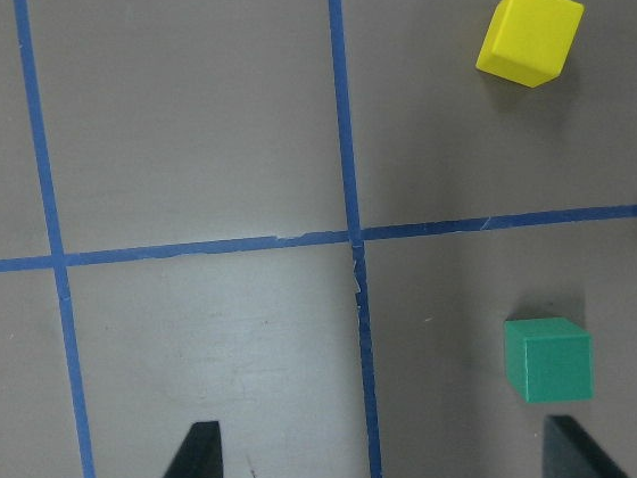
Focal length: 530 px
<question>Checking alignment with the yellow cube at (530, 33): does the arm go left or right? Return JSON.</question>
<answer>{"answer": "right"}</answer>
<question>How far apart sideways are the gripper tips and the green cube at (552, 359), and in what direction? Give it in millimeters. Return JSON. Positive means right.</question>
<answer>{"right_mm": 139}</answer>
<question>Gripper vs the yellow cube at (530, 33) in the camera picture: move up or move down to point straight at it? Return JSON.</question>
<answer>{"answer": "up"}</answer>
